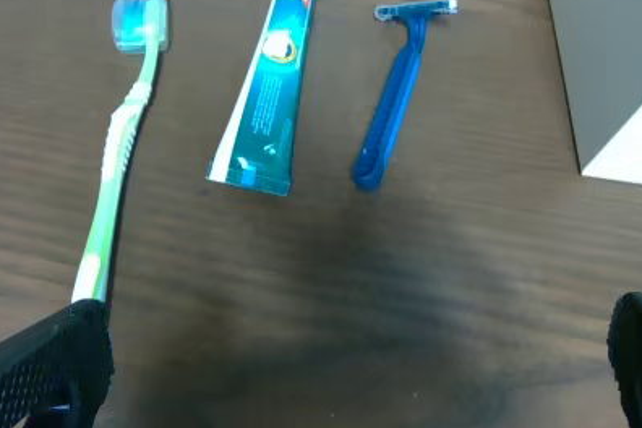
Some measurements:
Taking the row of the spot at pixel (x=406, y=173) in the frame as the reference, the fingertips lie below it.
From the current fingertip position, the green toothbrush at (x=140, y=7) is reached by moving 10.2 cm to the left, 1.7 cm up and 18.7 cm forward.
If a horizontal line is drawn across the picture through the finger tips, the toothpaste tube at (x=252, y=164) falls above it.
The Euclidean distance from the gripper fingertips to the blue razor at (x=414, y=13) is 21.9 cm.
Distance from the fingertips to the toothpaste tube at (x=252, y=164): 13.2 cm.
